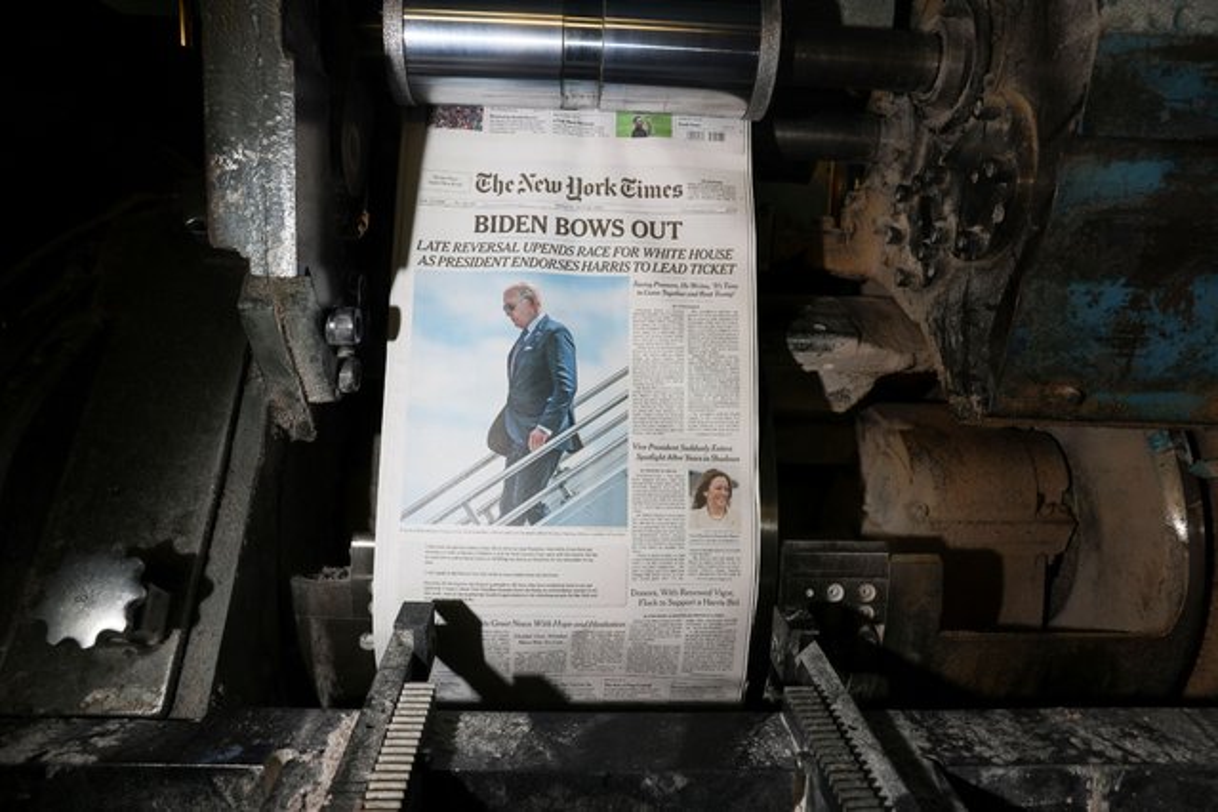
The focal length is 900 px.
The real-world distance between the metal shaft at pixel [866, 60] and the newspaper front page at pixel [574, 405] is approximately 38 centimeters.
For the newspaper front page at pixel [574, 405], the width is 31 centimeters.
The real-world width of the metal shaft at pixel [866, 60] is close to 5 centimeters.
